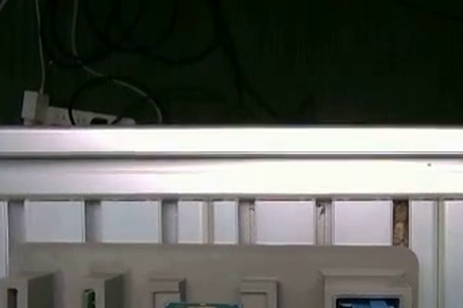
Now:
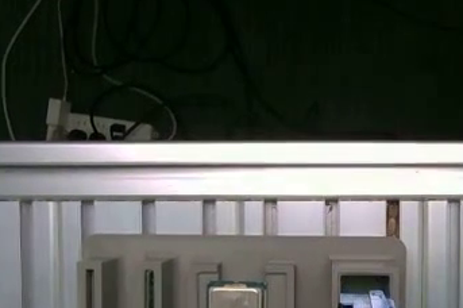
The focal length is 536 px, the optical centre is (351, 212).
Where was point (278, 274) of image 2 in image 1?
[257, 295]
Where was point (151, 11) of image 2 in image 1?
out of view
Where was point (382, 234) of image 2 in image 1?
[387, 242]
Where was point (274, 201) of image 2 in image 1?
[252, 202]
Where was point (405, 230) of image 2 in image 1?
[416, 237]
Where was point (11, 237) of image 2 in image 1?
out of view
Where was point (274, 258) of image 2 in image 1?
[252, 274]
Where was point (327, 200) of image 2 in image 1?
[318, 200]
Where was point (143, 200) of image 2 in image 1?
[87, 200]
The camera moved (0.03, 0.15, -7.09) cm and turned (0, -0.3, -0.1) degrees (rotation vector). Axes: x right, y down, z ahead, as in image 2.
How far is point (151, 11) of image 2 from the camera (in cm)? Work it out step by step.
Match in image 1: out of view, so can't triangulate
Estimated depth ~ 116.5 cm
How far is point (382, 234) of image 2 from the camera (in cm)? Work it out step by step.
Match in image 1: (387, 242)
Lens distortion: small
Without the rotation = (387, 242) rotated by (0, 0.3, 0.1) degrees = (390, 242)
Parallax in x = 390 - 382 = 8 px, too small to triangulate
Estimated depth ~ 34.9 cm
